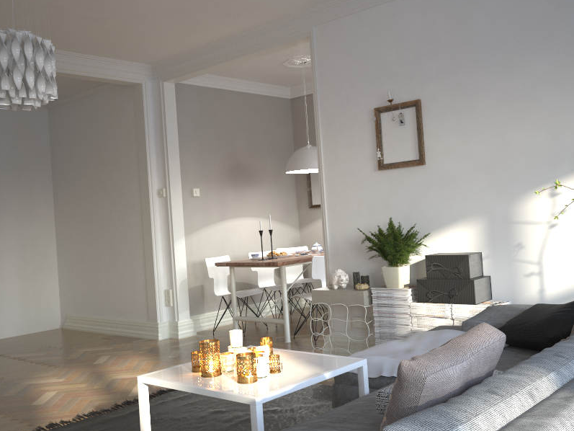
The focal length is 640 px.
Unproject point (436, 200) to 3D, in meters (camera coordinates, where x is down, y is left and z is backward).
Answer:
(-0.11, -1.05, -4.48)

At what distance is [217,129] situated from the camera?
7.24m

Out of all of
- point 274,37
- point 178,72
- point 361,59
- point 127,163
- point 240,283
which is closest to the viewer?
point 361,59

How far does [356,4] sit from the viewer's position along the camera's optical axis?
4.82 metres

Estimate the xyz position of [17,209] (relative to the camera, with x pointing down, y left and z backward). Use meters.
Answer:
(-0.07, 3.15, -7.51)

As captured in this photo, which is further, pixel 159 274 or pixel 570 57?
pixel 159 274

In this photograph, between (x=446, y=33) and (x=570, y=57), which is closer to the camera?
(x=570, y=57)

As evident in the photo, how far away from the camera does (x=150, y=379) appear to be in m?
2.67

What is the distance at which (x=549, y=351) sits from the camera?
1.67 metres

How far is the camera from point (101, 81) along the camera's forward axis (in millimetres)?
6334

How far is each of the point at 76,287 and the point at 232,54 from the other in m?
3.52

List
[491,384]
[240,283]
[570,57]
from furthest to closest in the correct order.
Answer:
[240,283], [570,57], [491,384]

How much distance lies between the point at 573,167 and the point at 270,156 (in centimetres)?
448

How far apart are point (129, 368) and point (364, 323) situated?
6.41 feet

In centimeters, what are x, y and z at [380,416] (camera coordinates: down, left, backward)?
(67, -31, -214)

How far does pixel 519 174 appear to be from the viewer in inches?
160

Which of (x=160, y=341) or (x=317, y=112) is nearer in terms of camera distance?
(x=317, y=112)

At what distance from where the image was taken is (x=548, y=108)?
3936 millimetres

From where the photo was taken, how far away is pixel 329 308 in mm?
5165

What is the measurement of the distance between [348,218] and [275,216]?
115 inches

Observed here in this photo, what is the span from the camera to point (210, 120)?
7.17 metres

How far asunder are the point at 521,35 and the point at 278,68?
11.1ft

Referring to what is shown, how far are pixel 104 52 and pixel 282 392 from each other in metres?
4.52
